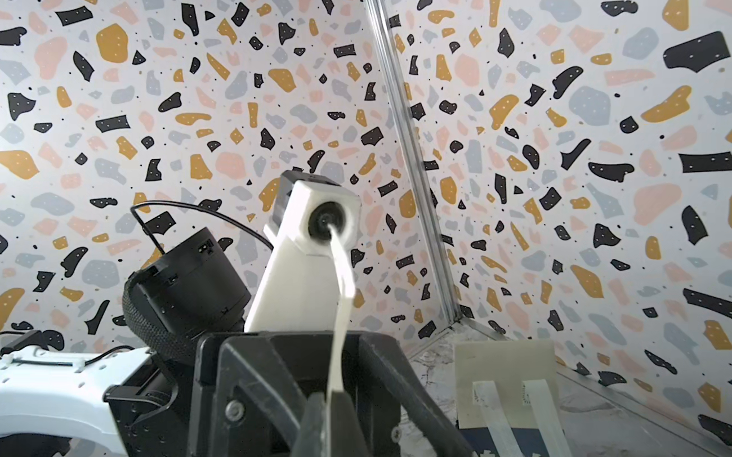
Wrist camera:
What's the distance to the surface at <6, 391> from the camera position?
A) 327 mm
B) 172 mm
A)
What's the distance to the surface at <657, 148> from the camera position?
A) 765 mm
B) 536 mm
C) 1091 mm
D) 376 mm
B)
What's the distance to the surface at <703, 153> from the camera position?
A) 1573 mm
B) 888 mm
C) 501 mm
C)
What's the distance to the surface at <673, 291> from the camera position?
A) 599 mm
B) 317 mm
A)
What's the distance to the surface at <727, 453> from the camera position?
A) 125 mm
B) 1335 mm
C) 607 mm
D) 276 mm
C)
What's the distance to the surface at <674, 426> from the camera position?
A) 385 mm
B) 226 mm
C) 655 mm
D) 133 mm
C)
